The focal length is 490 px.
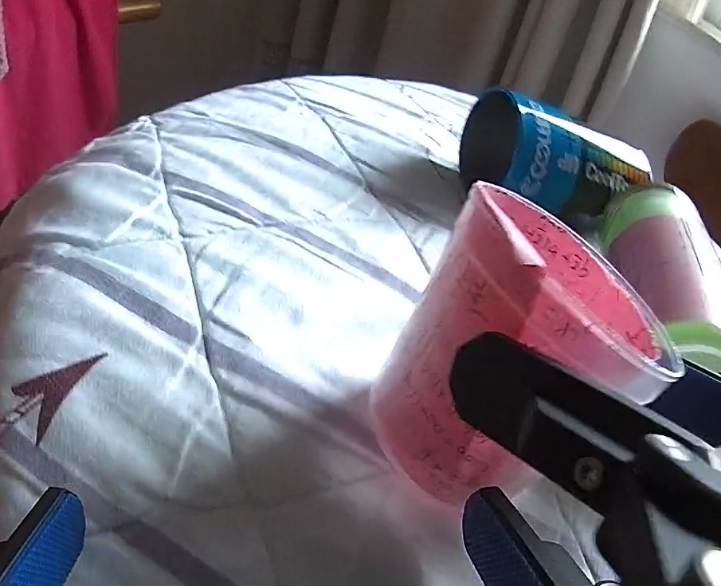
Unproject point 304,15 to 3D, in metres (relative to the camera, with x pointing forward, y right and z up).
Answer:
(1.048, -0.103, 0.673)

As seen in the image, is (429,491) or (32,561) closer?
(32,561)

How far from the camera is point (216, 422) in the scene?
12.8 centimetres

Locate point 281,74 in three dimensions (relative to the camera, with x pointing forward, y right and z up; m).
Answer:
(1.209, -0.186, 0.586)

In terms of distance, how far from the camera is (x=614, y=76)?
27.79 inches

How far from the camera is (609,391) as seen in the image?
0.243 feet

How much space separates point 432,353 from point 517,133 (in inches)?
6.73

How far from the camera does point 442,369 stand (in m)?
0.110

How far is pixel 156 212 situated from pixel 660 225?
0.223m

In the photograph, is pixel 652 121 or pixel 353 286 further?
pixel 652 121

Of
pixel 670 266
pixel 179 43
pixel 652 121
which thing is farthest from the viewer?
pixel 179 43

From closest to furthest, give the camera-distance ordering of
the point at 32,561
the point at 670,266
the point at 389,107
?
1. the point at 32,561
2. the point at 670,266
3. the point at 389,107

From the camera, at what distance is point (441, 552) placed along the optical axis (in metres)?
0.119

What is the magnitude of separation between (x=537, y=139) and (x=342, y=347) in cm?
15.1

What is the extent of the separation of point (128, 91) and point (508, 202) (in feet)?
3.971

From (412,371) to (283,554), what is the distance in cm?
5.6

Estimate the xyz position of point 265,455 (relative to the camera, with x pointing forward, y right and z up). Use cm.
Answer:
(12.5, -2.5, -4.4)

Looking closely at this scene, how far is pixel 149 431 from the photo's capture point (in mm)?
120

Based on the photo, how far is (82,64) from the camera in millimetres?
713

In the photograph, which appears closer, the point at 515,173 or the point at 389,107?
the point at 515,173

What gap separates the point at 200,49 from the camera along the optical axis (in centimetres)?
114.1

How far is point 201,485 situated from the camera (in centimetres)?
11.3

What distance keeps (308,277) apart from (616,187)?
0.615 ft
